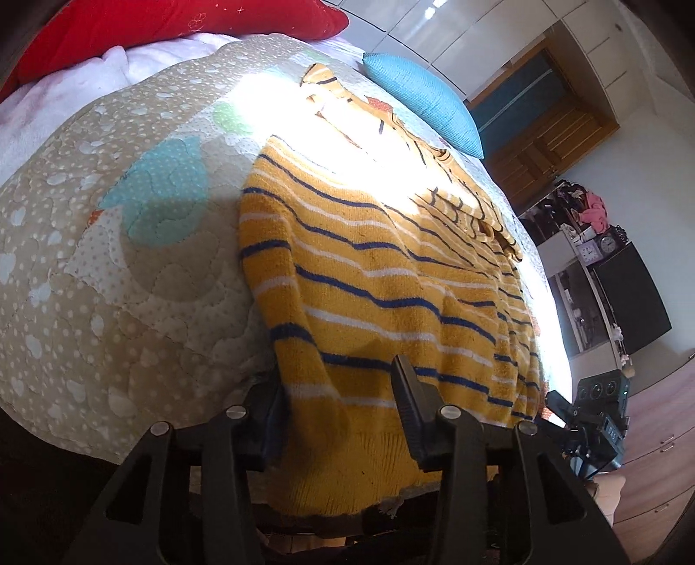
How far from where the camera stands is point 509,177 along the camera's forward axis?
2367 mm

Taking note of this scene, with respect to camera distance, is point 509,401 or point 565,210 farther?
point 565,210

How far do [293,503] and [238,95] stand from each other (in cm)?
31.9

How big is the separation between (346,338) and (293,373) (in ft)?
0.133

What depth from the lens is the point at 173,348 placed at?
91 millimetres

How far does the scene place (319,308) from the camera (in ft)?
0.423

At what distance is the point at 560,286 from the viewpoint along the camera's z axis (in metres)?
1.332

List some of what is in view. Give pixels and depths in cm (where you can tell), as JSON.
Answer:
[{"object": "striped sweater", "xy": [391, 277], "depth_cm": 16.0}, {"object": "red pillow", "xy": [174, 26]}, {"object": "quilted bedspread", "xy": [108, 270]}, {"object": "wardrobe doors", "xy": [455, 39]}, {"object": "door", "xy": [551, 144], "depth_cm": 191.6}, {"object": "blue cushion", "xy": [425, 101], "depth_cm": 53.8}]

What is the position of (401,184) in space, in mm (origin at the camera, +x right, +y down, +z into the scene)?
(64, -121, 282)

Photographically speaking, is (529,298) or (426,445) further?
(529,298)

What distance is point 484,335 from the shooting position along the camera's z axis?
177 millimetres

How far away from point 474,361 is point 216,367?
16.1cm

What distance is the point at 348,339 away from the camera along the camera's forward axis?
13.1 cm

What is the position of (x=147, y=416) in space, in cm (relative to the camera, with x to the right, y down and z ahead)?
(-7.7, 4.9, 7.5)

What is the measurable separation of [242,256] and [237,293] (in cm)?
1.8

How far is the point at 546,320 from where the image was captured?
0.424 metres

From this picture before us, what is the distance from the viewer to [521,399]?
212 mm

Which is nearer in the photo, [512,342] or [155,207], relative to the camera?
[155,207]
